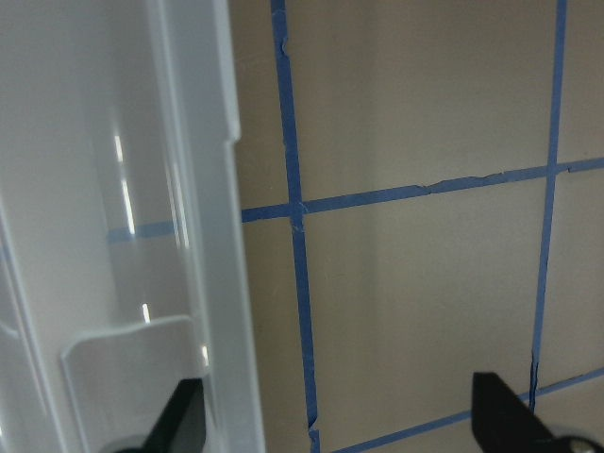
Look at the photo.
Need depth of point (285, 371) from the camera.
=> About 36.6 centimetres.
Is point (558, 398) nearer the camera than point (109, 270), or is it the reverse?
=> Point (109, 270).
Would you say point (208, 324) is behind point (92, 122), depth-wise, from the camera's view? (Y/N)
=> Y.
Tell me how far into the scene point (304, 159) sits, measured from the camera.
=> About 32.3 centimetres.
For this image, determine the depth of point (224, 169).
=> About 30.9 centimetres.
